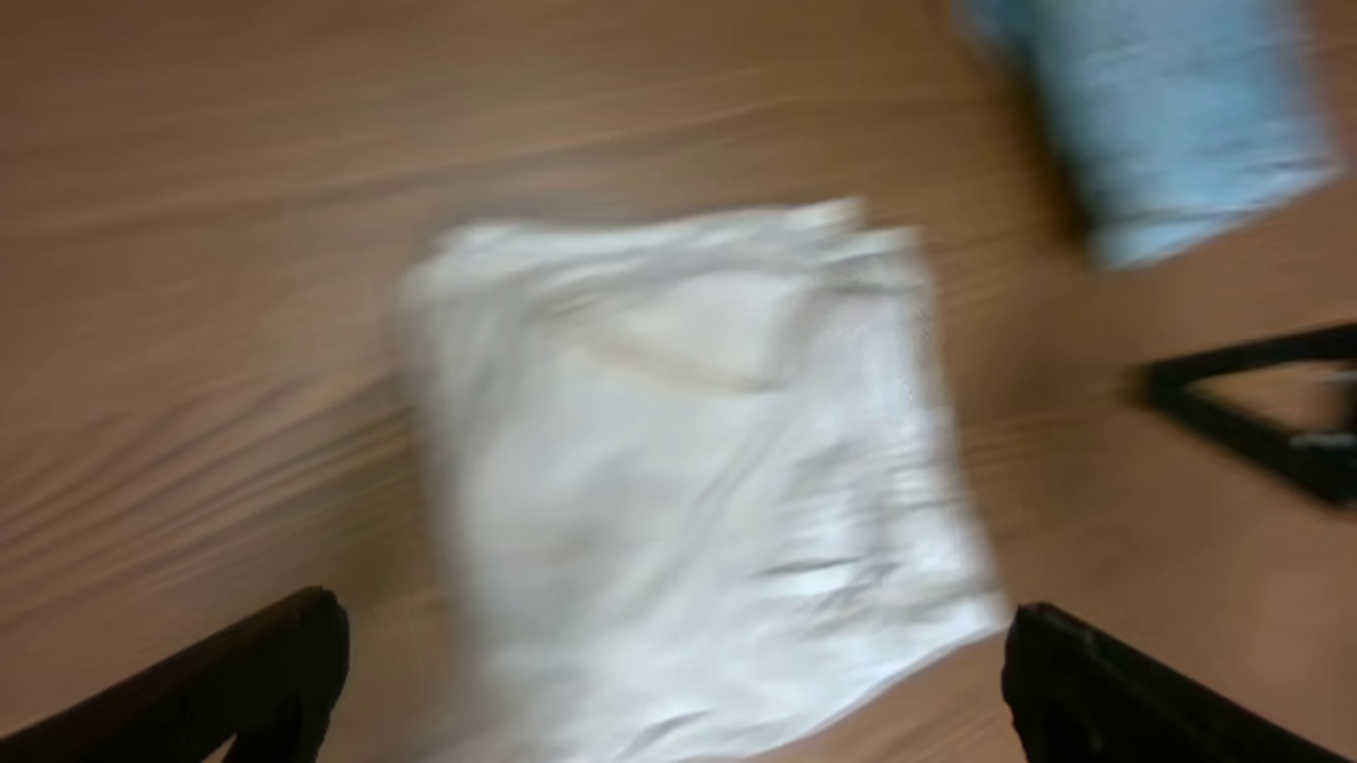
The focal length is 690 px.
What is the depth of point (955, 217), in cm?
44.9
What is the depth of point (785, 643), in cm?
40.4
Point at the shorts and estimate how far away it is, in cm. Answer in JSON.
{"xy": [700, 448], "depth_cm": 39.5}
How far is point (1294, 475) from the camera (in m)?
0.23
